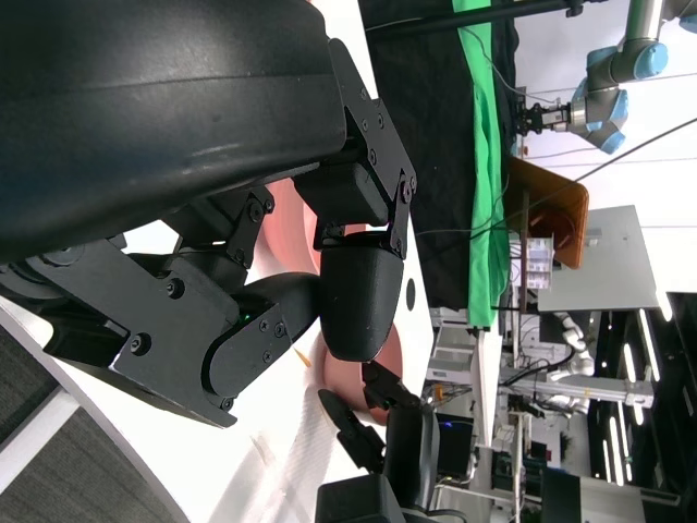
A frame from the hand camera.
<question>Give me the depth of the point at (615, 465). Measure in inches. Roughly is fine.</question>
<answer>174 in</answer>
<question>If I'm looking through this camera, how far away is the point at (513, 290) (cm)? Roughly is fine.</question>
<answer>131 cm</answer>
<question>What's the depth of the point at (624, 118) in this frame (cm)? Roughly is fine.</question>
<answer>132 cm</answer>
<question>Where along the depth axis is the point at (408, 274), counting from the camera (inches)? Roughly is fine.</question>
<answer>29 in</answer>
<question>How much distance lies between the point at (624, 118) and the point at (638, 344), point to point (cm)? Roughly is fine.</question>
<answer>413 cm</answer>
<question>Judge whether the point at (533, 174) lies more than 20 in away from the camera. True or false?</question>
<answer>true</answer>
